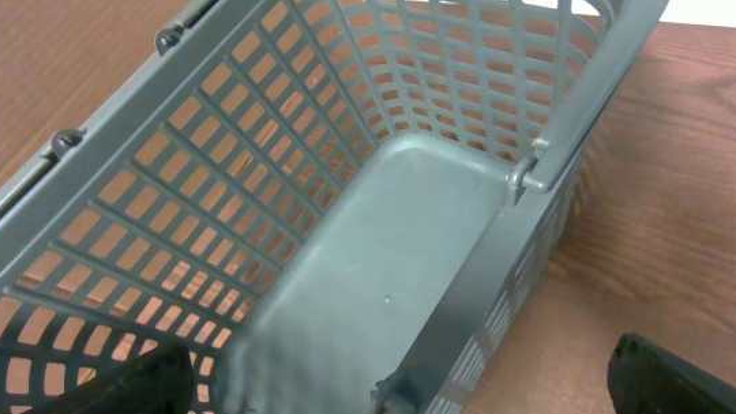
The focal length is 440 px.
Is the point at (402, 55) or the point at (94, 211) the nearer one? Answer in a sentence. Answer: For the point at (402, 55) versus the point at (94, 211), closer to the camera is the point at (94, 211).
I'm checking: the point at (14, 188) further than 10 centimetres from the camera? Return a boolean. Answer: true
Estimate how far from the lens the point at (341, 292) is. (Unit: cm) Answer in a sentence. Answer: In this image, the depth of the point at (341, 292) is roughly 46.9 centimetres.
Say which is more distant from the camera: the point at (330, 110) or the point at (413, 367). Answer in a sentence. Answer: In terms of distance to the camera, between the point at (330, 110) and the point at (413, 367) the larger belongs to the point at (330, 110).
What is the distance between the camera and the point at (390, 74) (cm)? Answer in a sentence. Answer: The point at (390, 74) is at a depth of 44.6 centimetres.
